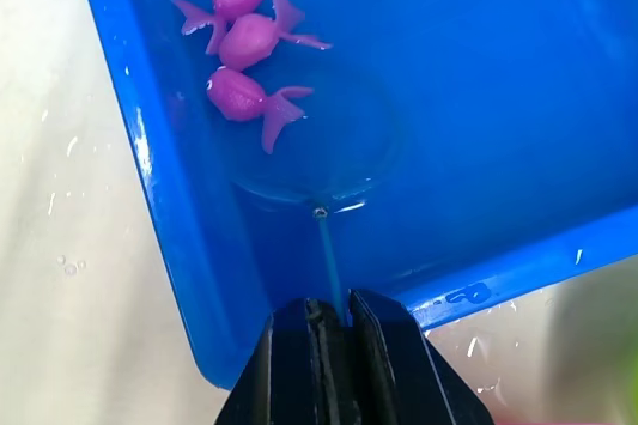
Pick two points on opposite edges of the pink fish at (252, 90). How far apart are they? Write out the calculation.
Real size ≈ 3.1 cm
Edge pixels: (224, 67), (291, 122)
Size in pixels = √((291 - 224)² + (122 - 67)²) = 87 px
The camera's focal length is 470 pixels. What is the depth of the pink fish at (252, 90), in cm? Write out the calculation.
Distance = focal length · real size / size in pixels = 470 · 3.1 / 87 = 16.7 cm
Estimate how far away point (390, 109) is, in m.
0.175
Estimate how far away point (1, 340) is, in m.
0.198
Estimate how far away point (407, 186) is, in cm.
17.1
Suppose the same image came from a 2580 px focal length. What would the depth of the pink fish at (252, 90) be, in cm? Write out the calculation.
Distance = focal length · real size / size in pixels = 2580 · 3.1 / 87 = 91.9 cm
